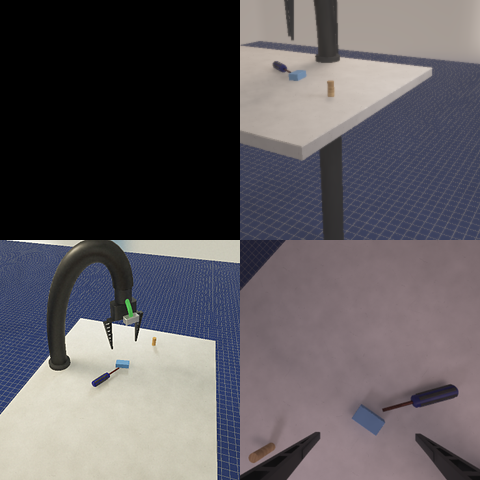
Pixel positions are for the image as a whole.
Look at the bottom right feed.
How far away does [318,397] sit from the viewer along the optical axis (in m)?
0.250

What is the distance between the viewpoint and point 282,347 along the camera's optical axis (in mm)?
278

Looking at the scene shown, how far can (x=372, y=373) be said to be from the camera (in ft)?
0.820

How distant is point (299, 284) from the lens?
0.992 feet

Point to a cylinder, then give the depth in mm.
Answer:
(261, 452), 208 mm

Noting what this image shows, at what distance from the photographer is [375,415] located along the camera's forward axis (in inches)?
8.49

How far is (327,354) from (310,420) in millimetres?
139

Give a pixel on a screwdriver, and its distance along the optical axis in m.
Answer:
[429,397], 0.207 m

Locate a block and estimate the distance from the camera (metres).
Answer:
(368, 419), 0.213 metres

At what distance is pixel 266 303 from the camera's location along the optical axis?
0.301 m

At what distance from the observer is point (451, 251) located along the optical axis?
28.4cm

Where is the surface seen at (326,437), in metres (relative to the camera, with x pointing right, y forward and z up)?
(-0.069, 0.232, -0.159)

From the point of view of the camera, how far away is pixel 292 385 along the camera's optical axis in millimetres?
260

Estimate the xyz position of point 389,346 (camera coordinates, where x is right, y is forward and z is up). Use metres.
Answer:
(0.058, 0.258, 0.023)
